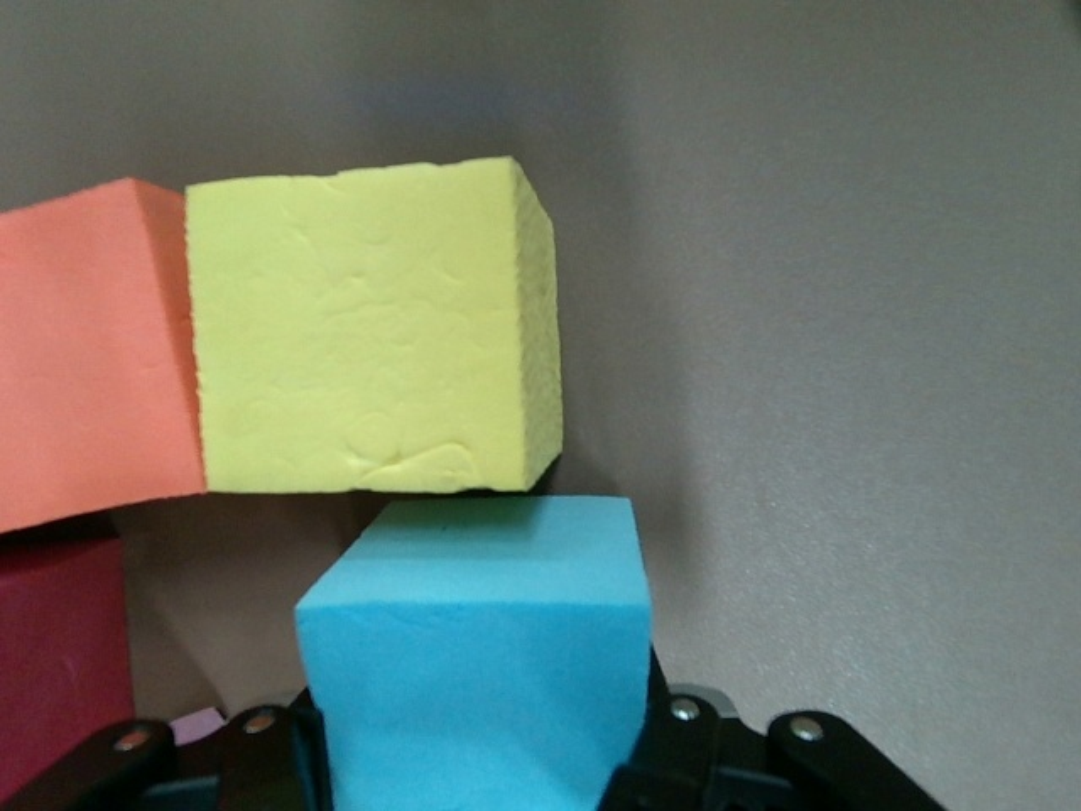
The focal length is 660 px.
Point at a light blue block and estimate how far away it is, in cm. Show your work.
Location: (475, 637)
Opposite edges: (303, 653), (647, 653)
Apparent size = 647 − 303 = 344 px
Physical size ≈ 5.7 cm
Distance from the camera = focal length × physical size / apparent size = 660 × 5.7 / 344 = 10.9 cm
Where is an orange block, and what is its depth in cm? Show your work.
Location: (98, 406)
Opposite edges: (78, 193), (103, 506)
Apparent size = √((103 − 78)² + (506 − 193)²) = 314 px
Physical size ≈ 6.2 cm
Distance from the camera = focal length × physical size / apparent size = 660 × 6.2 / 314 = 13.0 cm
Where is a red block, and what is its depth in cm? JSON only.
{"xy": [65, 671], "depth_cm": 16.5}
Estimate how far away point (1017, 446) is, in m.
0.160
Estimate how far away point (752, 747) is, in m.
0.110
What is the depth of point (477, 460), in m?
0.118
